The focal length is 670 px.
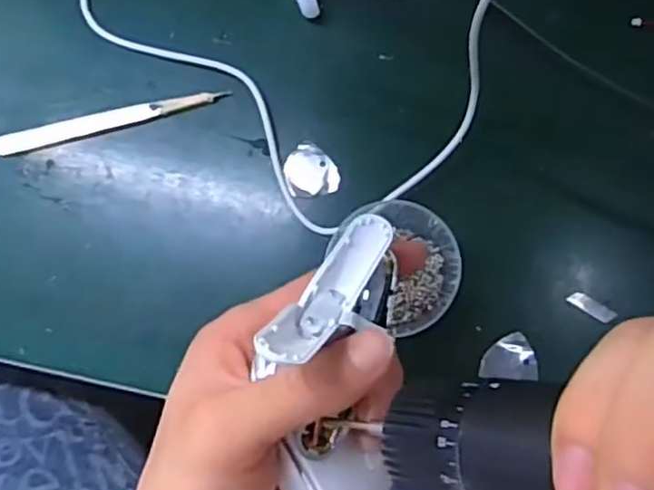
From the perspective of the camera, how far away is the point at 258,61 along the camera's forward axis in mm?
392

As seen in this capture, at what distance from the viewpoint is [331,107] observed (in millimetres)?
399

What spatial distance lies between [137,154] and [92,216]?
0.133ft

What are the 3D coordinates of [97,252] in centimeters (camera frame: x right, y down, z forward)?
(-11.8, 0.1, 38.6)

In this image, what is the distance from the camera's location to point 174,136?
0.391 meters

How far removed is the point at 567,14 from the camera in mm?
376

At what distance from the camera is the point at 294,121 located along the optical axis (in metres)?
0.396

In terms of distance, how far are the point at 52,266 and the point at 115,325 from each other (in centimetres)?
4.6

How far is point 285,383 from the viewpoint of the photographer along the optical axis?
0.758 ft

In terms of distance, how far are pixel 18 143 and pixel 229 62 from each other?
12.0 cm

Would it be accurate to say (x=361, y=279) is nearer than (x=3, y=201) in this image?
Yes

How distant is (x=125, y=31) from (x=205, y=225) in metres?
0.123

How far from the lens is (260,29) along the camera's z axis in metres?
0.390

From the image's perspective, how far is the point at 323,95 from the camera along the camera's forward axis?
15.67 inches

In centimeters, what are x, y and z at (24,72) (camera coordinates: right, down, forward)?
(-16.6, -9.9, 40.3)

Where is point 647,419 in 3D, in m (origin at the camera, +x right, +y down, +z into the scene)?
(0.063, 0.034, 0.126)

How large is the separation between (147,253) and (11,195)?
0.259 ft

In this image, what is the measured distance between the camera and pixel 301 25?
388 mm

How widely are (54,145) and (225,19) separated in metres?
0.116
